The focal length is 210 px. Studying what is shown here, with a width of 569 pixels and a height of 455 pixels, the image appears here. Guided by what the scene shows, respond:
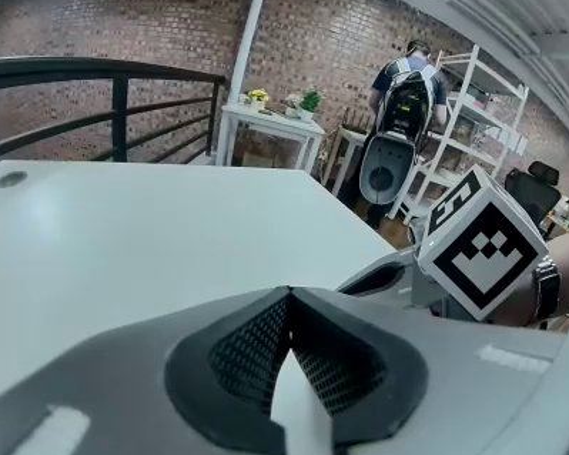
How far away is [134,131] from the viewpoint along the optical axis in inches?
90.25

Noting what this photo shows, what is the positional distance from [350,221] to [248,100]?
6.104 feet

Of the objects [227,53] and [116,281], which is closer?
[116,281]

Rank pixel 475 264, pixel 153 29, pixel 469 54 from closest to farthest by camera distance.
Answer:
pixel 475 264 < pixel 469 54 < pixel 153 29

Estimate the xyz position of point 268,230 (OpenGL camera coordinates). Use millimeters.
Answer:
(-27, -5, -369)

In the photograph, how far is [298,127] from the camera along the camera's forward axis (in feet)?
4.931

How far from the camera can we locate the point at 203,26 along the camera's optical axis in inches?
63.28

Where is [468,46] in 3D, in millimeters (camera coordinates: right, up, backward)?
(2309, 2112, -1534)

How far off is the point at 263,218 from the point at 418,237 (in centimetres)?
27.0

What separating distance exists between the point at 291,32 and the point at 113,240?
249.0 centimetres

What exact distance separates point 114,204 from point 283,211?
30.3cm

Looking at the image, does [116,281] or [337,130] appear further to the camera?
[337,130]

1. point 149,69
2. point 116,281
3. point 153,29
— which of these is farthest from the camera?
point 153,29

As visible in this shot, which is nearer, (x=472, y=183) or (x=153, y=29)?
(x=472, y=183)

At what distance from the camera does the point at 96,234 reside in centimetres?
24.9

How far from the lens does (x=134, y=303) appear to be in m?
0.204

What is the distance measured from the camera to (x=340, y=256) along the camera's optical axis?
0.355 meters

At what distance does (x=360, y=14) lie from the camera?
1.505m

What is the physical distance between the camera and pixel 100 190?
318 mm

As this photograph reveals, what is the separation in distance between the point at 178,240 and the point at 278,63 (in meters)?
2.349

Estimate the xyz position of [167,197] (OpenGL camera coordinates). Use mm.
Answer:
(-213, 49, -365)

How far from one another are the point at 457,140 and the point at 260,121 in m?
2.053

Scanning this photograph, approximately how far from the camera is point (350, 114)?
216.8 cm
